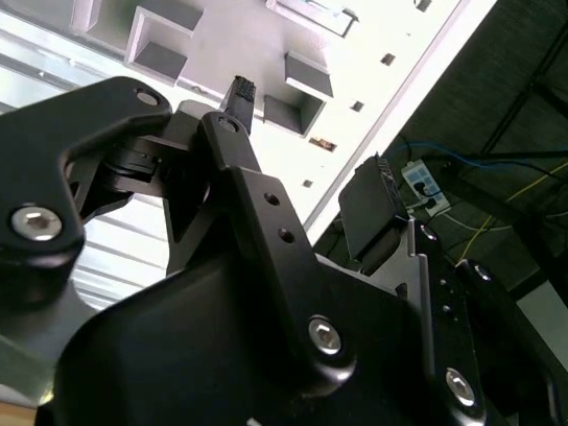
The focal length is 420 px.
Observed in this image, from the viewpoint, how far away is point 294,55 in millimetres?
284

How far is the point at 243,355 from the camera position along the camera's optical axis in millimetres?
68

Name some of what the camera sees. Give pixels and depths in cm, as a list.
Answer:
- tray (228,19): 26.8 cm

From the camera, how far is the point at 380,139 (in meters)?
0.33

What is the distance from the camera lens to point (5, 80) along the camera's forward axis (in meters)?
0.30

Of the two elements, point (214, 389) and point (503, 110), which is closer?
point (214, 389)

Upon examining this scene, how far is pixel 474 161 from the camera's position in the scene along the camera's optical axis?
124.4cm

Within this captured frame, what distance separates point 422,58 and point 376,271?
0.22 meters

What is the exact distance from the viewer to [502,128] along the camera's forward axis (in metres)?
1.24

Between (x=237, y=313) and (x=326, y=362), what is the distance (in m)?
0.02

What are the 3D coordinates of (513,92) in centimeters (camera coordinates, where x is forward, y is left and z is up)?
(117.8, -65.0, 34.2)

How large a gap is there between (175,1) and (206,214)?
0.701 ft

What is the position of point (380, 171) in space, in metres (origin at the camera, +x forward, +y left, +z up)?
(0.153, -0.035, 0.015)

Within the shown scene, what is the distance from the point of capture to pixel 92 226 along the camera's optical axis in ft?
1.28

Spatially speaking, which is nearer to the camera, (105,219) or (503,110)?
(105,219)

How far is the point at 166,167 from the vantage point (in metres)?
0.11

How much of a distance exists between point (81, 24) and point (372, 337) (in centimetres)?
13.7

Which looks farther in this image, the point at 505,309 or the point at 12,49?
the point at 12,49
